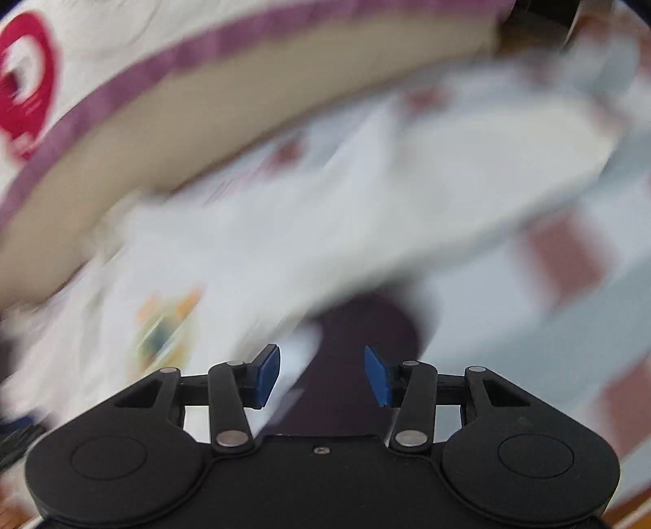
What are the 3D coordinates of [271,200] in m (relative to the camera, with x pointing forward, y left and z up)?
(0.286, 0.047, 0.080)

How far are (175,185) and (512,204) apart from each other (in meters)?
0.464

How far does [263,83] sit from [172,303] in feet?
1.004

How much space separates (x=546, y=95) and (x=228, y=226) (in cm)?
38.7

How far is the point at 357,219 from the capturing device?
235mm

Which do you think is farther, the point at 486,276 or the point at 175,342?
the point at 175,342

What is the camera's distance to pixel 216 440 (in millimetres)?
56

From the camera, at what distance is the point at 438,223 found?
20.4 centimetres

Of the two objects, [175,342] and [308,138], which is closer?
[175,342]

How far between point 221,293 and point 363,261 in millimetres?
123

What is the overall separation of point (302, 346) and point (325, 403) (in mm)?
43

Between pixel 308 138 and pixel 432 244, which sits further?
pixel 308 138

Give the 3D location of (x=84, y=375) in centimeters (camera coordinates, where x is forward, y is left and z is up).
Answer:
(28.1, 29.2, -11.5)

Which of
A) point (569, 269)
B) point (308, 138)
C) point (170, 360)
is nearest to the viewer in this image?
point (569, 269)

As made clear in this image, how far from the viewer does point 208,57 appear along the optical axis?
29.1cm

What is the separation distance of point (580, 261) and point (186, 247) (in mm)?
353

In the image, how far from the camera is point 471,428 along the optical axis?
0.185ft

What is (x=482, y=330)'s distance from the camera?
0.535 feet

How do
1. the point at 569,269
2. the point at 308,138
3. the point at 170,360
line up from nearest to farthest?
the point at 569,269 < the point at 170,360 < the point at 308,138

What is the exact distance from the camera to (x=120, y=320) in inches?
11.58

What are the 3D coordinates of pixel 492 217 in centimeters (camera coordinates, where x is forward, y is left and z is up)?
(18.8, -12.2, 4.6)

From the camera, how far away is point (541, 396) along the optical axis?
0.129m

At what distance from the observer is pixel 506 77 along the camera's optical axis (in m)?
0.260
